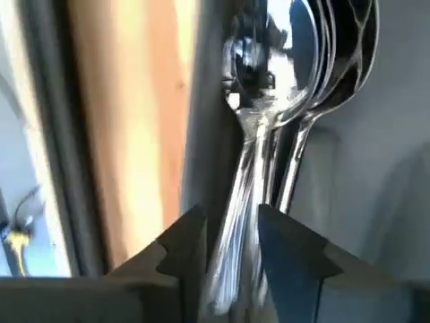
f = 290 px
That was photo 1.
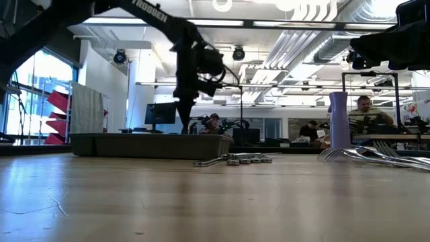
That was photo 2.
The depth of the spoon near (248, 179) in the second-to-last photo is 6 inches.
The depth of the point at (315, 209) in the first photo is 7 inches.
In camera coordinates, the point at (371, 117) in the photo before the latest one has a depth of 6 inches.
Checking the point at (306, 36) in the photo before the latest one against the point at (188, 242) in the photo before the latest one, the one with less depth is the point at (188, 242) in the photo before the latest one.
